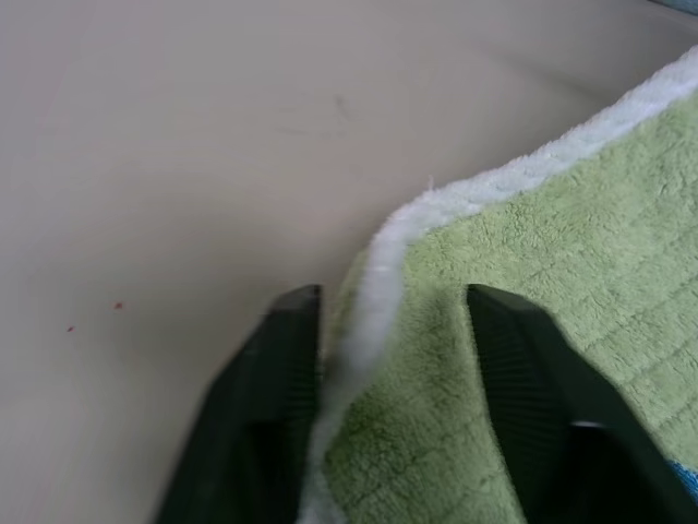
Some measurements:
- For this image, determine the depth of the point at (x=445, y=463). Reply in plain English.
- The depth is 92 mm.
- How far does the point at (x=378, y=452) sit from the point at (x=445, y=463)? Reply in plain English.
- I'd say 15 mm.
- How far away from the viewer does the point at (x=635, y=197) sit? Reply in plain English.
- I'd say 117 mm.
